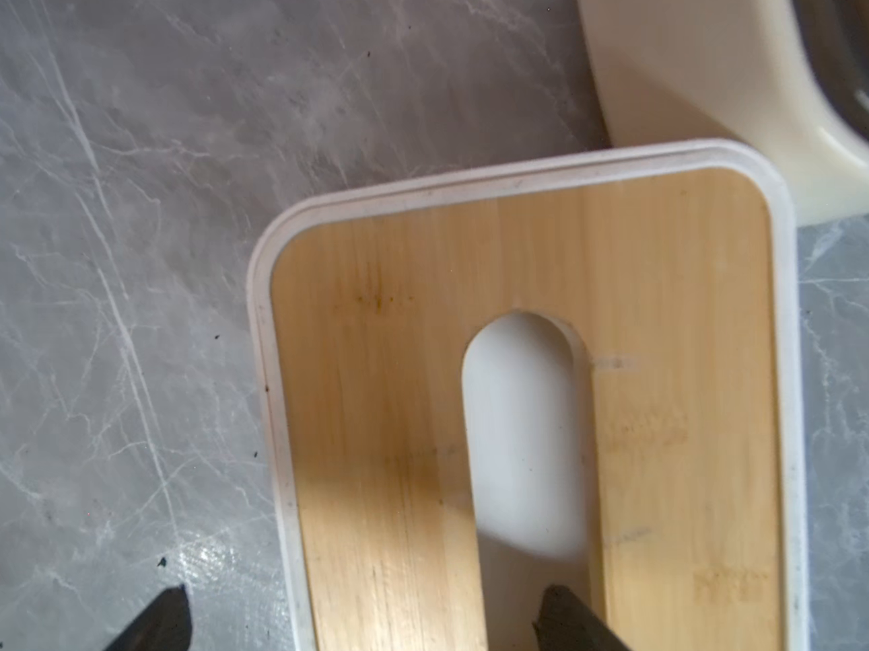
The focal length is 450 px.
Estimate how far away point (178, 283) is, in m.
0.162
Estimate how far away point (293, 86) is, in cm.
15.6
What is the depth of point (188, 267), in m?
0.162
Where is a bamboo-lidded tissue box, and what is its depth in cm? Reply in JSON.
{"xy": [631, 250], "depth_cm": 10.4}
